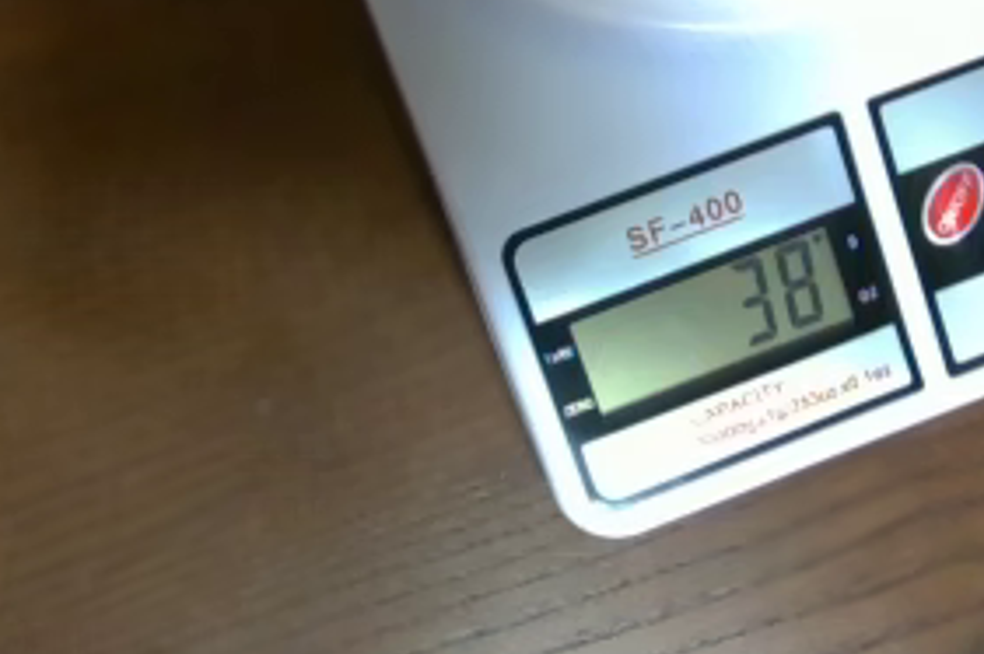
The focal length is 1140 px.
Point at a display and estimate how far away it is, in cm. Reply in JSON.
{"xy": [751, 306], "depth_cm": 21.2}
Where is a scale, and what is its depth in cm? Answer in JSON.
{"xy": [842, 148], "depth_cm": 21.0}
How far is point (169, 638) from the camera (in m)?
0.227
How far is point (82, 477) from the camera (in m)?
0.225
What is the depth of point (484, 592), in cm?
23.1
